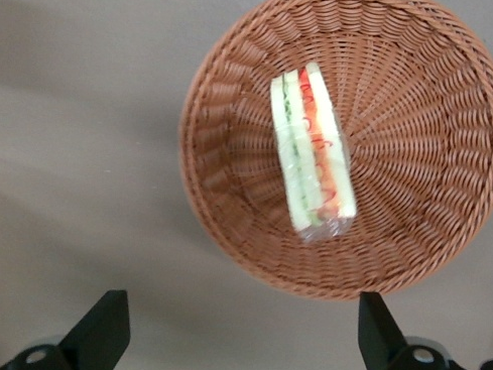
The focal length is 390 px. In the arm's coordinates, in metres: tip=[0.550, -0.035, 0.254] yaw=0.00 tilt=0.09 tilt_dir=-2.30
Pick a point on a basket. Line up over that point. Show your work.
Basket: at (412, 80)
Spot straight below the gripper: (276, 168)
Gap right in the picture ≈ 0.130 m
Gap up in the picture ≈ 0.087 m
Picture right, in the arm's axes = (cos(yaw), sin(yaw)) = (cos(0.00), sin(0.00)) = (1.000, 0.000)
Picture up, in the arm's axes = (-sin(yaw), cos(yaw)) = (0.000, 1.000)
Move = gap right · picture right + gap up · picture up = 0.130 · (1.000, 0.000) + 0.087 · (0.000, 1.000) = (0.130, 0.087) m
New position = tip + move = (0.550, -0.035) + (0.130, 0.087) = (0.680, 0.052) m
Length of the move = √(0.130² + 0.087²) = 0.156 m
Lined up to begin with (within 0.02 m)? 0.156 ≥ 0.02, so no
